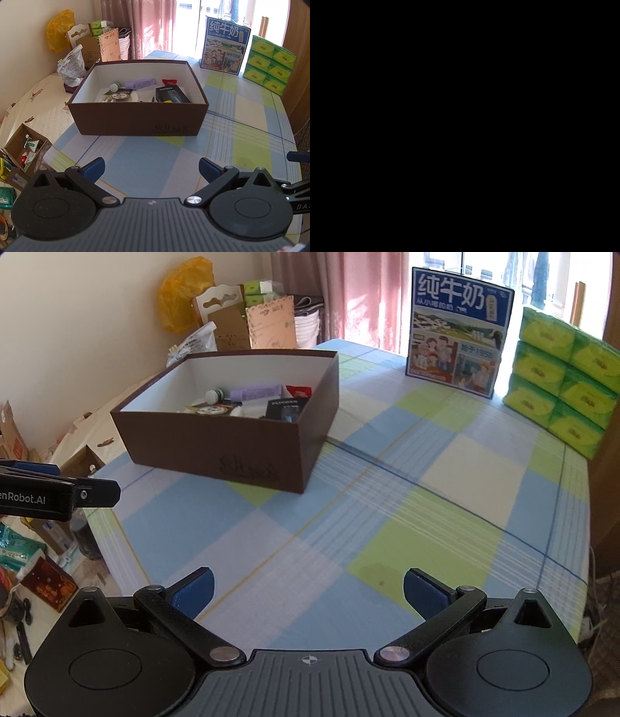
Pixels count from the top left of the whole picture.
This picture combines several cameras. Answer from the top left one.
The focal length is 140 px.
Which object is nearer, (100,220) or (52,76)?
(100,220)

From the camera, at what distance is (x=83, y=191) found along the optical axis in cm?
6.6

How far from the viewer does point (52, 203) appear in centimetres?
4.8

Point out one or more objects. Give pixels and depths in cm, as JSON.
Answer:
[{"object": "brown box", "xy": [138, 118], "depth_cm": 34.1}, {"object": "black carton", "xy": [172, 95], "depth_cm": 44.7}, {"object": "small white bottle", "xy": [114, 86], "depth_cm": 50.3}, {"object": "plastic bag", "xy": [71, 65], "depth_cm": 100.8}, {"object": "red wrapper", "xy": [169, 82], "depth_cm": 49.3}, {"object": "floor", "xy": [48, 124], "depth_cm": 79.5}]

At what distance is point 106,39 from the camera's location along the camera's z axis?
110.4 cm

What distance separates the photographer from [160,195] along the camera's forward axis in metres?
0.28

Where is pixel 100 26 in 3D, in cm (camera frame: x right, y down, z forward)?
(-52.8, -98.7, 115.9)

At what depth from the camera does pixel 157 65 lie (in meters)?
0.49

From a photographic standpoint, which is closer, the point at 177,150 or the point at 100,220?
the point at 100,220

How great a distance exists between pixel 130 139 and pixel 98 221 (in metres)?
0.34

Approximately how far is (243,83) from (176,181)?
1.974ft

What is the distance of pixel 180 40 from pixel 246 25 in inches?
33.50

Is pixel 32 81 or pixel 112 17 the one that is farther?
pixel 112 17

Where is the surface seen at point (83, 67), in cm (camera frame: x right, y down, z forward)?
(-59.2, -48.4, 107.5)

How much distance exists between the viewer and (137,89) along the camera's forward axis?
531 mm

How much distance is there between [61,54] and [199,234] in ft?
6.08

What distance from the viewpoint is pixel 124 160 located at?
1.117 ft

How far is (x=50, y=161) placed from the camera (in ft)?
1.05
